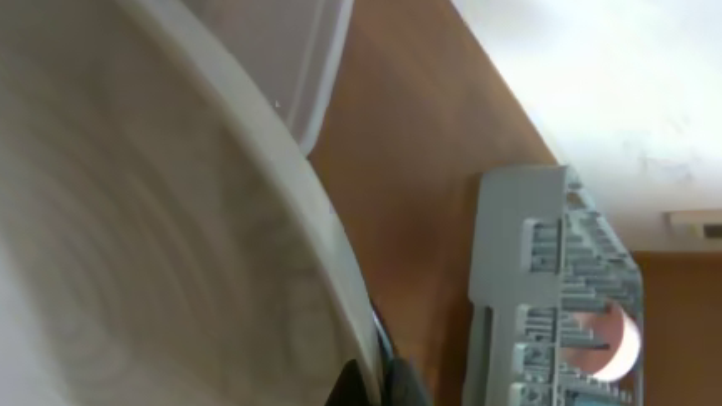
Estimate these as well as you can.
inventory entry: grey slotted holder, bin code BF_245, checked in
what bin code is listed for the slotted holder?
the bin code listed is BF_245.
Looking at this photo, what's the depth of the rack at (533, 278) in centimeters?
57.2 cm
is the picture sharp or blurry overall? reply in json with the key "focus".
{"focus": "blurry"}
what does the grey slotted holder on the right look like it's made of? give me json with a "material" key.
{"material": "plastic"}
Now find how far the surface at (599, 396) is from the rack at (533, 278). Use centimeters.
35.1 cm
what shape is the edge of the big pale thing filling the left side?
its edge is a smooth, rounded curve.
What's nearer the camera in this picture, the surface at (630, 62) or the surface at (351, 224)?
the surface at (351, 224)
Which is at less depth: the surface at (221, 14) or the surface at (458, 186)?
the surface at (221, 14)
